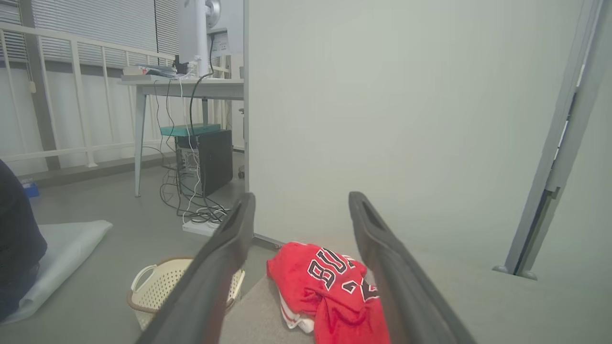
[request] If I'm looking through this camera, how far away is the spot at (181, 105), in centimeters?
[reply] Looks like 237.0 centimeters.
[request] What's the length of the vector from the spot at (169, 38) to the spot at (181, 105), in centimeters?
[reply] Best guess: 61.1 centimeters.
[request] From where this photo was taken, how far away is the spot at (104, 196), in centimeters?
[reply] I'd say 163.9 centimeters.
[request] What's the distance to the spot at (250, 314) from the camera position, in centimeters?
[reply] 34.1 centimeters, roughly.
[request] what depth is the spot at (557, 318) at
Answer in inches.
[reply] Approximately 12.6 inches.
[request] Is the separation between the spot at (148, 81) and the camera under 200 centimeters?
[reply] yes
